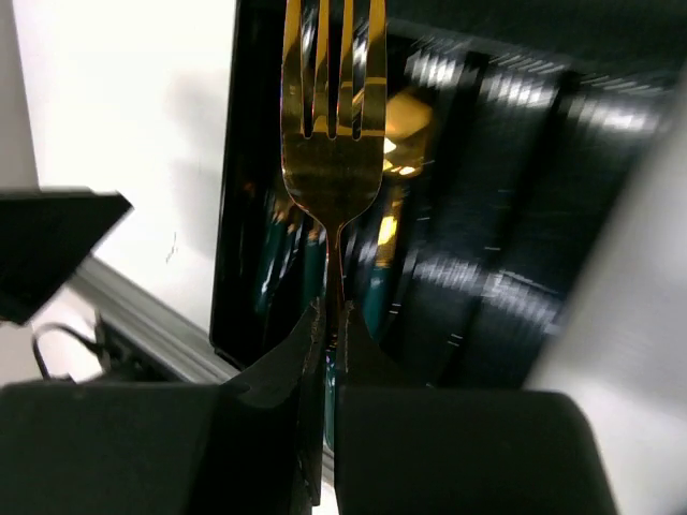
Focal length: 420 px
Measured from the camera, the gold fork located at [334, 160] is 11.9 cm away.
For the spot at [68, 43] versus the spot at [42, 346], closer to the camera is the spot at [68, 43].
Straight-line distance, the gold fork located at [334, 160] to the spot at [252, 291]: 22.6 cm.
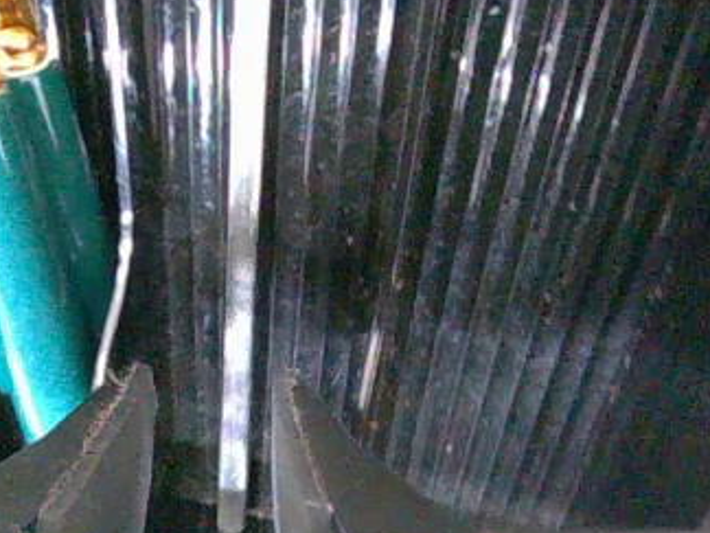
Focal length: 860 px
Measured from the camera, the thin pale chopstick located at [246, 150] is 13.3 cm away.
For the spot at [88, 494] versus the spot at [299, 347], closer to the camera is the spot at [88, 494].
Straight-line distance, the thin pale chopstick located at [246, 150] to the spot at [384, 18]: 2.9 cm.
